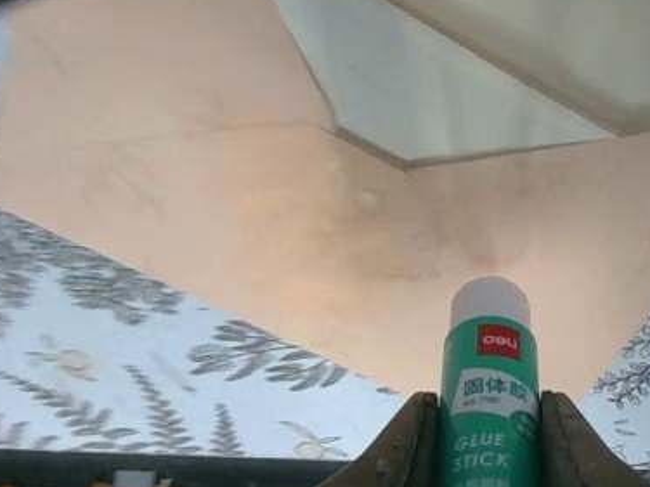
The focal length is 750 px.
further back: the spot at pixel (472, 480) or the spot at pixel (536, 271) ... the spot at pixel (536, 271)
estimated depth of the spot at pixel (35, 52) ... 18.8 centimeters
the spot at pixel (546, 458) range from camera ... 11.3 centimeters
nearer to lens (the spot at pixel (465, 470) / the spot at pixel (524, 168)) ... the spot at pixel (465, 470)
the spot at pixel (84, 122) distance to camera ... 19.3 centimeters
